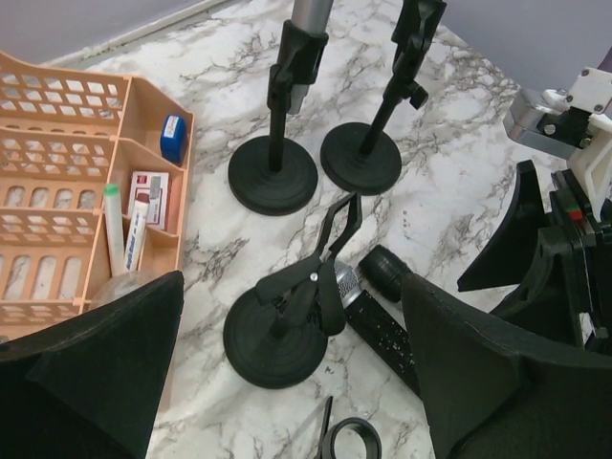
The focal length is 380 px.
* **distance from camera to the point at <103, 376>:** 0.089m
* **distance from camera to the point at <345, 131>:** 0.513m
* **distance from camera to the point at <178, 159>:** 0.442m
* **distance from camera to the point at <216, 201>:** 0.452m
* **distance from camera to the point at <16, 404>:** 0.064m
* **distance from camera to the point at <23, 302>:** 0.289m
